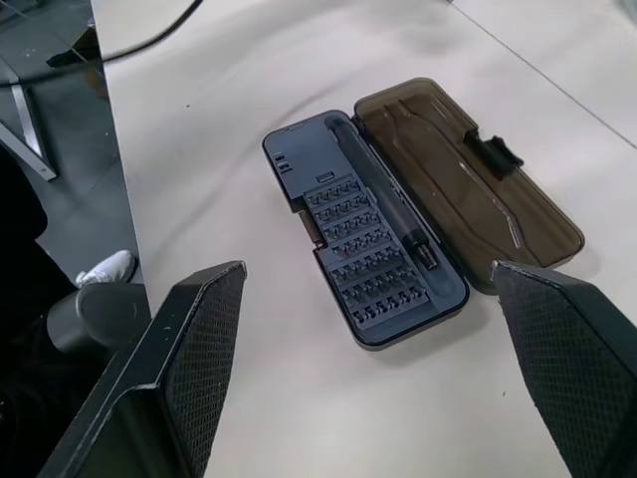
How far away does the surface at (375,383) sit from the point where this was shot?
about 0.234 meters
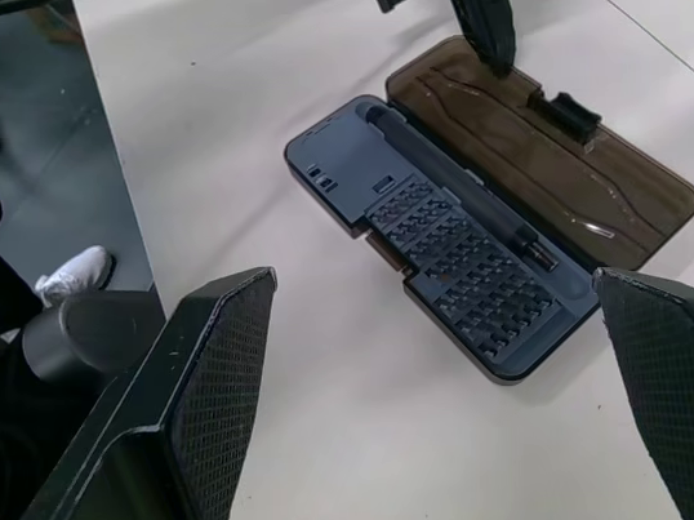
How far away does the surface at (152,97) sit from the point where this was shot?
about 0.384 meters
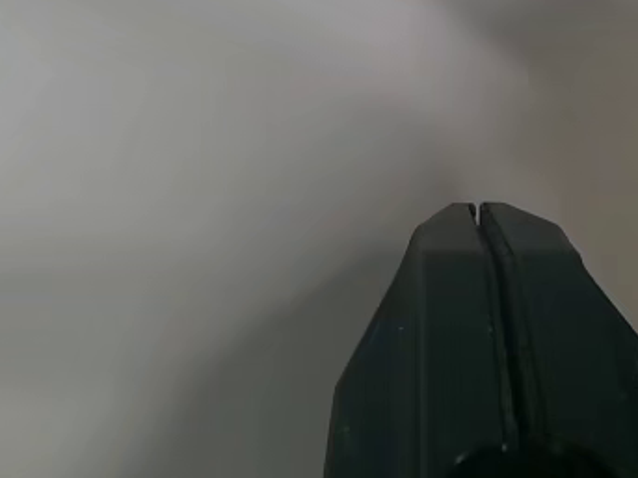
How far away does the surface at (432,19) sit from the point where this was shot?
about 0.130 meters
